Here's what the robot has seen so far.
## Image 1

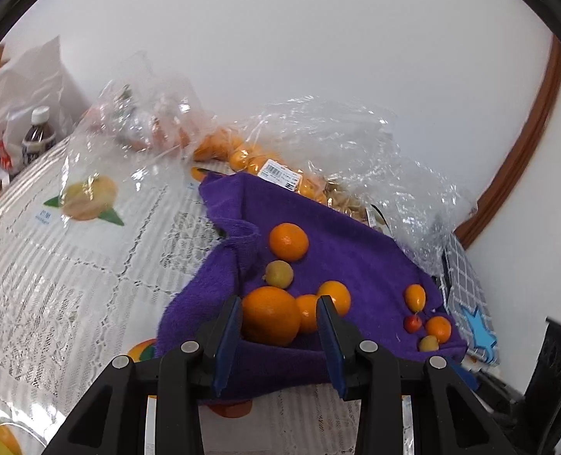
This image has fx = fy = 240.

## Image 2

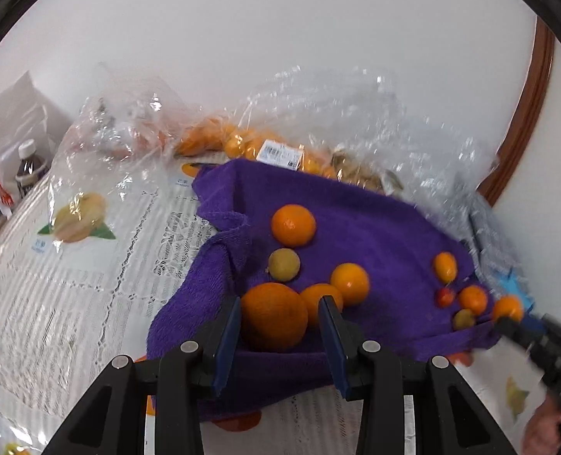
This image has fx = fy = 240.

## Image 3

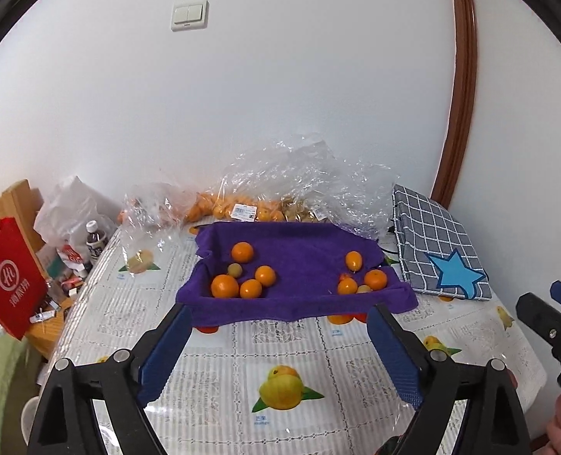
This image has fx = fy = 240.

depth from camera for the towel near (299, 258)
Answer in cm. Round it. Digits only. 45
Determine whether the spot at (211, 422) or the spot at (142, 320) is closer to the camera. spot at (211, 422)
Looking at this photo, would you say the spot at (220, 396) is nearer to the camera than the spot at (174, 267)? yes
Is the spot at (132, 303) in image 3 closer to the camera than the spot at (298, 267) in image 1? no
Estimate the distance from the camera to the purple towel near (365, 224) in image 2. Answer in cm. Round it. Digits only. 29
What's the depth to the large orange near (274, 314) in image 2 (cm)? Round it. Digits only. 12
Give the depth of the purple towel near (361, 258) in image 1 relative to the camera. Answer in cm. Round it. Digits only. 32
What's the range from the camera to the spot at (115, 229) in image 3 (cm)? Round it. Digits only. 54
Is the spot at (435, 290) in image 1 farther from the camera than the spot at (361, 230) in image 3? no
